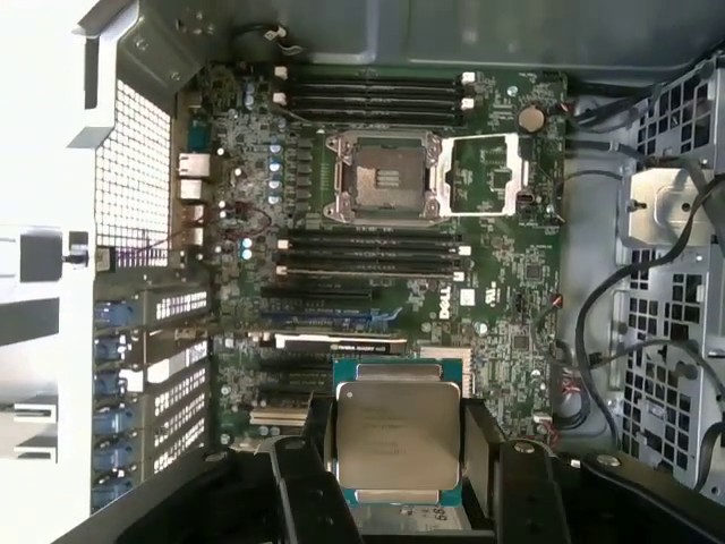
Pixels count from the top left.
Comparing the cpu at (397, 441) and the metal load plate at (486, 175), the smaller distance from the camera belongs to the cpu.
